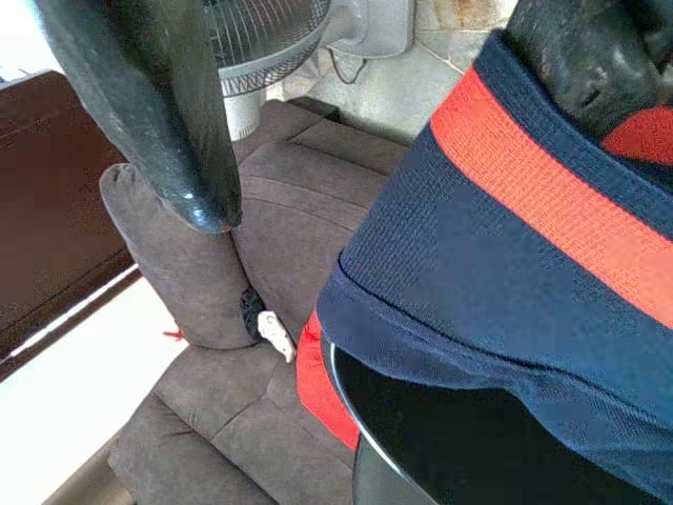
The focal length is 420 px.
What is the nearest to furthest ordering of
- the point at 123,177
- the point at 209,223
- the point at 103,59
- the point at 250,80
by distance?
the point at 103,59, the point at 209,223, the point at 250,80, the point at 123,177

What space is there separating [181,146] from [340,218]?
693 millimetres

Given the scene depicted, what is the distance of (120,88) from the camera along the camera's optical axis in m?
0.064

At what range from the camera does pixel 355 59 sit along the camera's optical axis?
89.7 centimetres

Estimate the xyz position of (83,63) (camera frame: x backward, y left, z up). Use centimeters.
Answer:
(-6.5, 4.0, 3.0)

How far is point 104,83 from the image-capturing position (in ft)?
0.212

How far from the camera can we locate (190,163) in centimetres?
7.0

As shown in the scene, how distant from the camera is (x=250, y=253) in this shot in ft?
2.812

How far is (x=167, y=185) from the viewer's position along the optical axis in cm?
7.3

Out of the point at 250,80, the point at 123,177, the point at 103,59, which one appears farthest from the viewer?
the point at 123,177

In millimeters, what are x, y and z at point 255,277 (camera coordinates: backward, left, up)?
(-887, 173, -46)

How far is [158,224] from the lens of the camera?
2.663ft

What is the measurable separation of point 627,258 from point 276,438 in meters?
0.959

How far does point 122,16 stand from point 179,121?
0.018 meters

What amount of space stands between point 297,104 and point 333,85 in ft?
0.308

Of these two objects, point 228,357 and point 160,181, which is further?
point 228,357

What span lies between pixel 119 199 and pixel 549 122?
0.883m

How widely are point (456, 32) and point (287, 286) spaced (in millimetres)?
588

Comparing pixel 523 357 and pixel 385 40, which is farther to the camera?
pixel 385 40

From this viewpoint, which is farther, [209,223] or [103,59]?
[209,223]

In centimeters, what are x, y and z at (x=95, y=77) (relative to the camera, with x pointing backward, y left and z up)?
(-6.5, 3.8, 2.8)

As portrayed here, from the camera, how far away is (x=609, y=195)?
6.3 cm

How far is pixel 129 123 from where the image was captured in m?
0.063
